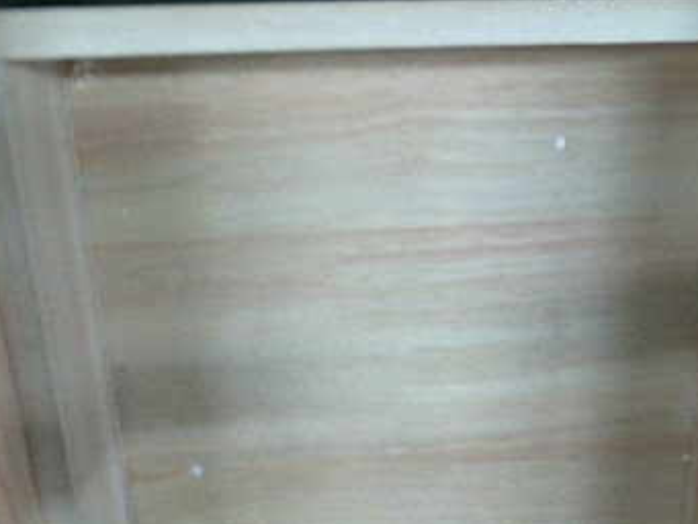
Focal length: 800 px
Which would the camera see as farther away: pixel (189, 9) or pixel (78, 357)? Pixel (78, 357).
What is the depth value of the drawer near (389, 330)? 13.2 inches.
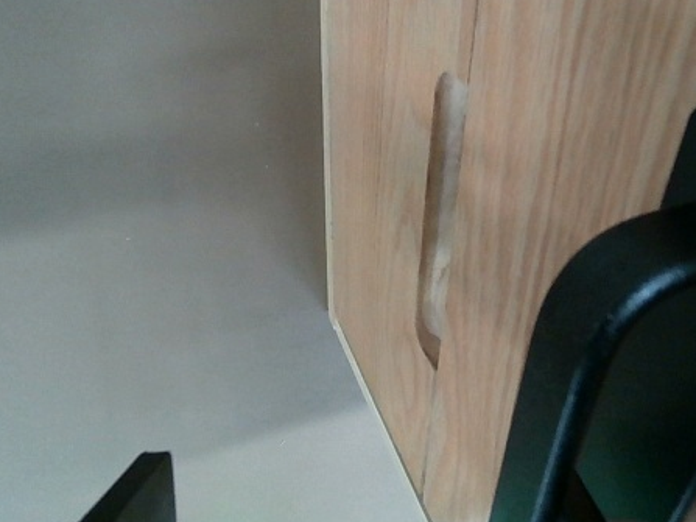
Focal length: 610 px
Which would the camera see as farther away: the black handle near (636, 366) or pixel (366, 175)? Pixel (366, 175).
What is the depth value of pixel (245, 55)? 12.5 inches.
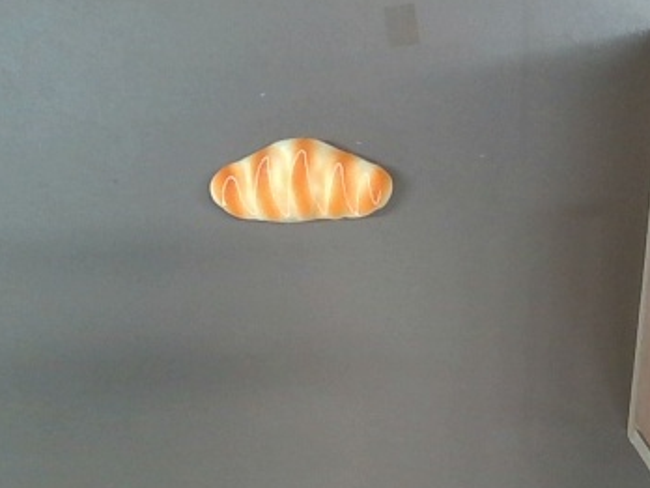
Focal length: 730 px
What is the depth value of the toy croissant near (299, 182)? 21.6 inches.
